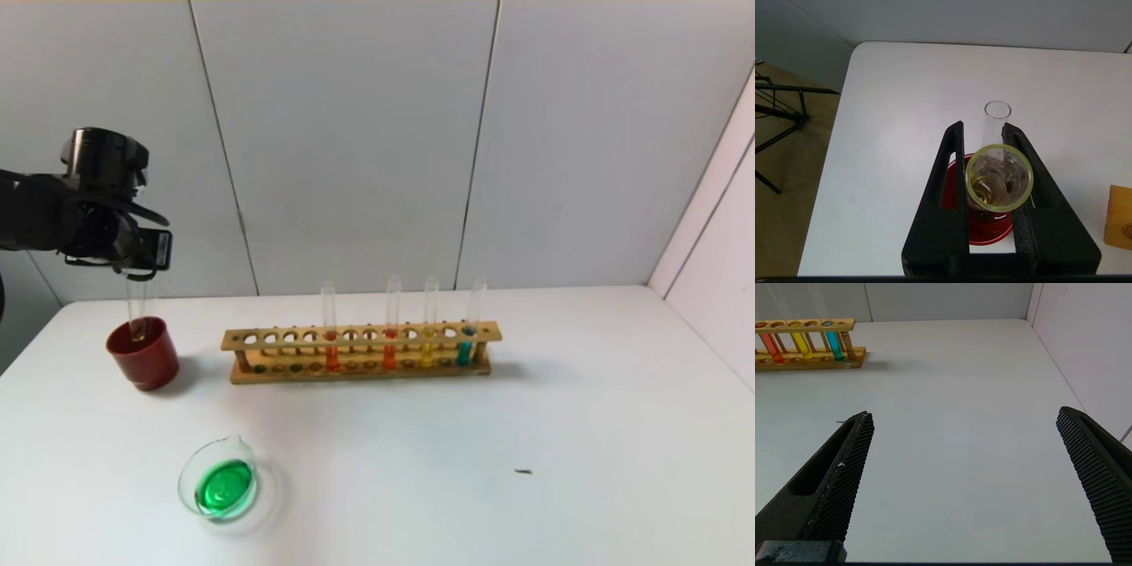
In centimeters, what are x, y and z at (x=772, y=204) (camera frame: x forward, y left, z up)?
(147.2, 94.3, -34.7)

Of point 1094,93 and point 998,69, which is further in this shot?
point 998,69

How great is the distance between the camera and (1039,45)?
31.9 cm

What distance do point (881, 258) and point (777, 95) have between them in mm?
1589

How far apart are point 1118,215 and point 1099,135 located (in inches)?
3.63

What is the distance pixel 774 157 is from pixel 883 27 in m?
1.489

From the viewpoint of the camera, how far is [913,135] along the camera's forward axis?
367mm

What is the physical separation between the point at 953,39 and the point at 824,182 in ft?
0.947

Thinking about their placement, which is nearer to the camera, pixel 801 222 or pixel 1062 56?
pixel 1062 56

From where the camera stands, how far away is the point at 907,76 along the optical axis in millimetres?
388

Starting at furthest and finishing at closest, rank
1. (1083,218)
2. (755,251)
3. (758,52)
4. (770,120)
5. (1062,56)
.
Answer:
1. (770,120)
2. (755,251)
3. (758,52)
4. (1062,56)
5. (1083,218)

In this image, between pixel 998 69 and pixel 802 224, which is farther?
pixel 802 224

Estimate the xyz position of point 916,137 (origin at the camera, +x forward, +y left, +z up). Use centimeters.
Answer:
(36.5, 3.7, 0.6)

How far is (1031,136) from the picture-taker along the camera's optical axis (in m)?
0.311

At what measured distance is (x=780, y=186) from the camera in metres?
1.477

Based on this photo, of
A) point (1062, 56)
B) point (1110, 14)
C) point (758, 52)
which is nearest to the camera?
point (1110, 14)

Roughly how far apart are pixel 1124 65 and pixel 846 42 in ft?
1.377

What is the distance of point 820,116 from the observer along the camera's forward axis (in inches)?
57.70

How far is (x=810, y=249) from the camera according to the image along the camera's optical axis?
39.3cm

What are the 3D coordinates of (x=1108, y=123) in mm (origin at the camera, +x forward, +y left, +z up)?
(283, -195, 21)

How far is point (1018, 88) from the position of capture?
326 millimetres

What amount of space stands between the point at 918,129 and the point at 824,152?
1206 millimetres

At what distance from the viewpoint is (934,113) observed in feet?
1.188
